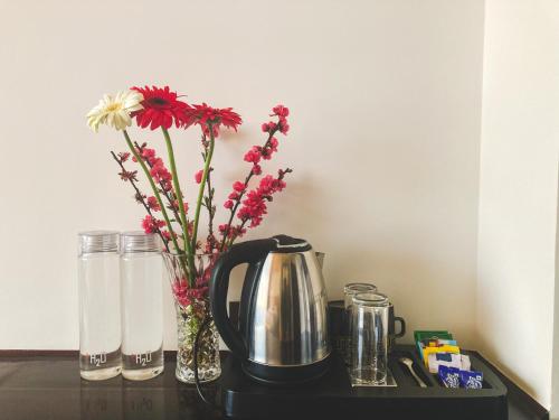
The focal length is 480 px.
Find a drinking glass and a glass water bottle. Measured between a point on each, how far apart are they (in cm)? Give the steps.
Drinking glass: at (369, 338), depth ≈ 76.5 cm
Glass water bottle: at (98, 305), depth ≈ 87.0 cm
Gap across the image ≈ 47.1 cm
Depth gap = 87.0 - 76.5 = 10.5 cm
Distance = sqrt(gap across the image^2 + depth gap^2) = sqrt(47.1^2 + 10.5^2) = 48.3 cm
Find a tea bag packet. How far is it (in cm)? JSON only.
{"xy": [448, 361], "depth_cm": 79.5}
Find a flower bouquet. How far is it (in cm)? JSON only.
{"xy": [179, 212], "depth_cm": 79.9}
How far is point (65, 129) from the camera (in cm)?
91.9
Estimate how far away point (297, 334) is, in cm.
72.3
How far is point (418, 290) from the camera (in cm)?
91.5
